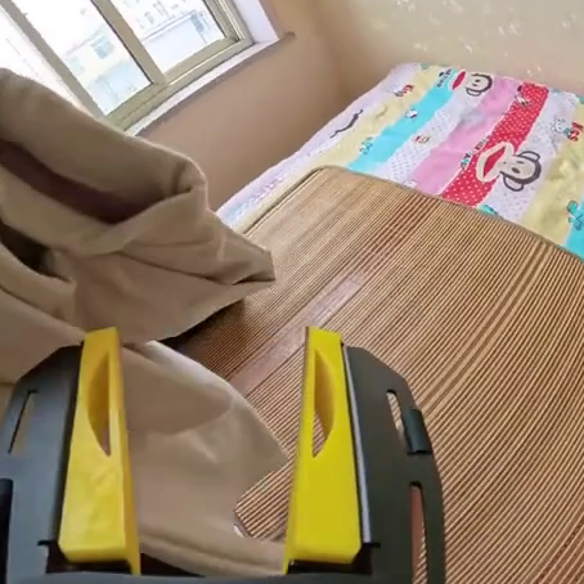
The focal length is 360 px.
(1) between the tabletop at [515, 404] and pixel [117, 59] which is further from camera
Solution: Pixel [117, 59]
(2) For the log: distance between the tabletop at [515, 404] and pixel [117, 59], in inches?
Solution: Around 74.3 in
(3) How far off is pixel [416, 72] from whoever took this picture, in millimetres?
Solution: Around 1485 mm
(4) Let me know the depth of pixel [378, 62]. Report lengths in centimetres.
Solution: Around 165.9 cm
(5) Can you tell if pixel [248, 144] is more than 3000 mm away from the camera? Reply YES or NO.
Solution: NO
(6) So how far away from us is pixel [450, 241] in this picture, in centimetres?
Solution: Around 81.1 cm
